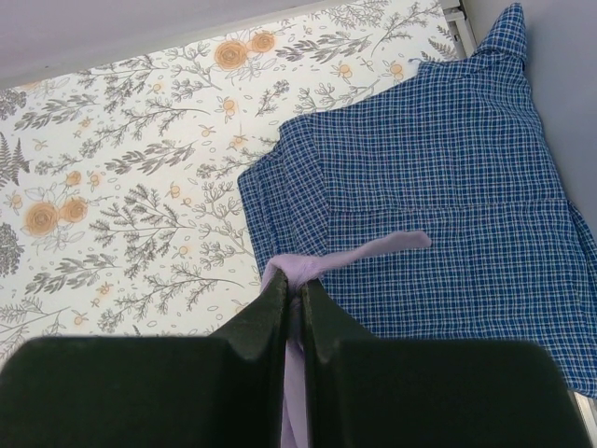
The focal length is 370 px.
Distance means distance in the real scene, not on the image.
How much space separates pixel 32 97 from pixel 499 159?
54.0cm

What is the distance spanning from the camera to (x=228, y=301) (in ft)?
1.235

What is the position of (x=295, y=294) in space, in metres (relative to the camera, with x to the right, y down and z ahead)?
(-0.001, 0.022, 0.122)

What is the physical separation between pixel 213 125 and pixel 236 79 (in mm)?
62

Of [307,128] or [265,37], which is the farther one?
[265,37]

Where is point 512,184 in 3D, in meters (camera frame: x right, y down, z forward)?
(0.199, -0.041, 0.339)

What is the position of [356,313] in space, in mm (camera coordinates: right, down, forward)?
(53, 78, 337)

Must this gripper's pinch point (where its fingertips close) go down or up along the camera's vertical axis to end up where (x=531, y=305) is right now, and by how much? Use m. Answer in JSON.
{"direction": "down", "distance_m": 0.050}

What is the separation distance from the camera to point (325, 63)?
41.9 centimetres

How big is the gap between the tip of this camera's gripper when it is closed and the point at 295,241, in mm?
211

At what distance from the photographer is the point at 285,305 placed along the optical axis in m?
0.111

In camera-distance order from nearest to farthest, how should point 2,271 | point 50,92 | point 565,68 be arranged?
1. point 565,68
2. point 2,271
3. point 50,92

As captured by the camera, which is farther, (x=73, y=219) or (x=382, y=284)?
(x=73, y=219)

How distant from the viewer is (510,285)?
1.070 ft

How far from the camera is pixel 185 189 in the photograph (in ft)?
1.330

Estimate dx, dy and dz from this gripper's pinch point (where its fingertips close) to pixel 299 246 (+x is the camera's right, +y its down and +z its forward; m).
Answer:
(0.002, -0.001, 0.203)

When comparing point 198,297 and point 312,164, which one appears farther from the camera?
point 198,297

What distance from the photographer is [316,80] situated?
16.38 inches

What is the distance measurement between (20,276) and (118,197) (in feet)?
0.456

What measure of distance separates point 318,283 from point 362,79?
0.346 m

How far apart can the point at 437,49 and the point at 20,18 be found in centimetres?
46.3

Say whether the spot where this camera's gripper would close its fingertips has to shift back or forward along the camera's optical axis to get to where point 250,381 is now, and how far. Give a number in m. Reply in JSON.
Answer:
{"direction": "back", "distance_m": 0.102}

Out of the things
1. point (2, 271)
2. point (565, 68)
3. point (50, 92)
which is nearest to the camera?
point (565, 68)

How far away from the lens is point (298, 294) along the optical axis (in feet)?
0.399

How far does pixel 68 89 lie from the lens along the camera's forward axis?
447 millimetres

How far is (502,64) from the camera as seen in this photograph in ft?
1.113

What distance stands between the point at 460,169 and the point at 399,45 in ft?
0.558
